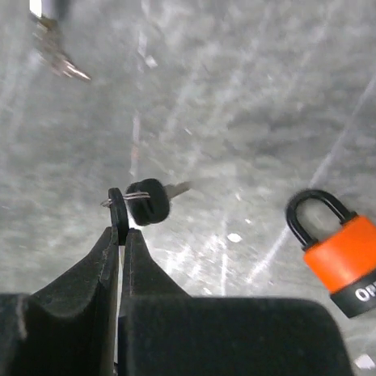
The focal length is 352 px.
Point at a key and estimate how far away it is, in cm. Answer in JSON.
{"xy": [148, 200], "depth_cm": 15.1}
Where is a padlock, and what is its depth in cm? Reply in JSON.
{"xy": [354, 259], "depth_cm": 19.0}
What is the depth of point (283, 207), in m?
0.226
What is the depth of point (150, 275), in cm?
9.2
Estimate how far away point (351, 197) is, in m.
0.207
